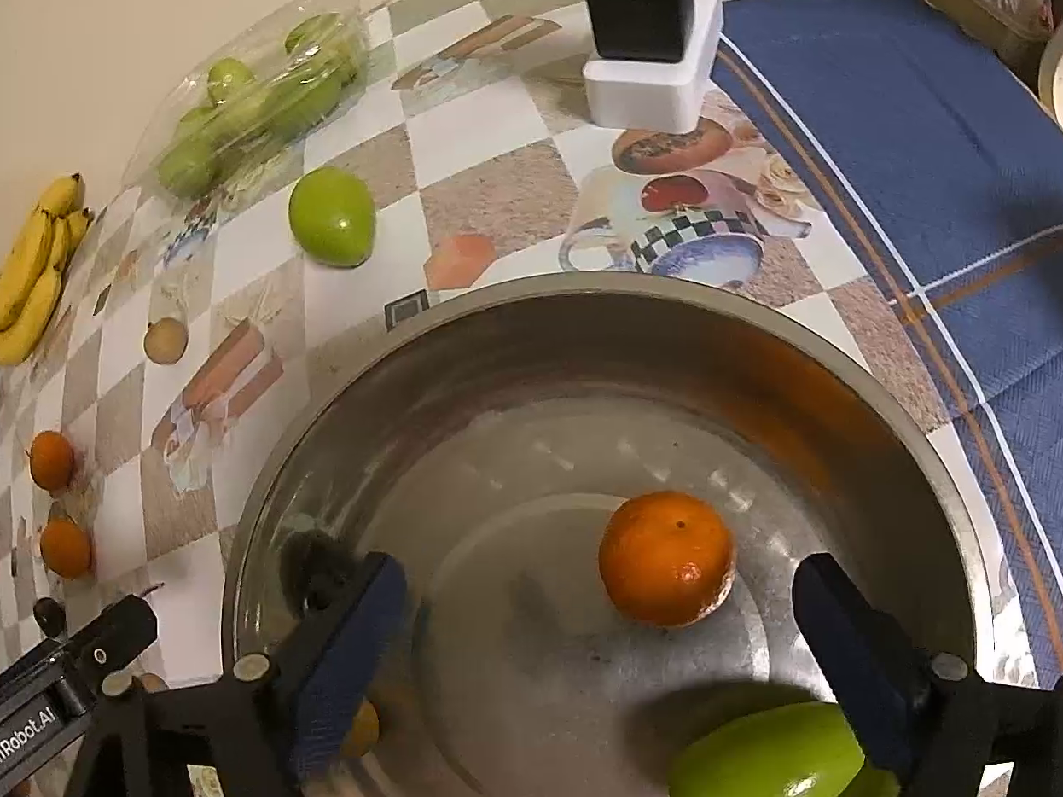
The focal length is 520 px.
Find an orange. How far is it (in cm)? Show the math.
Location: (667, 557)
Opposite edges: (597, 565), (735, 554)
Apparent size = √((735 − 597)² + (565 − 554)²) = 138 px
True size ≈ 3.6 cm
Distance = focal length × true size ÷ apparent size = 520 × 3.6 ÷ 138 = 13.6 cm
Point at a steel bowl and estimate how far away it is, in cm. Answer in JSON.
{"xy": [514, 334], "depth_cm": 15.9}
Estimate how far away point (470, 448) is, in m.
0.173
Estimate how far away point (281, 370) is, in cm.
20.1
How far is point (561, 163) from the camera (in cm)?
21.1
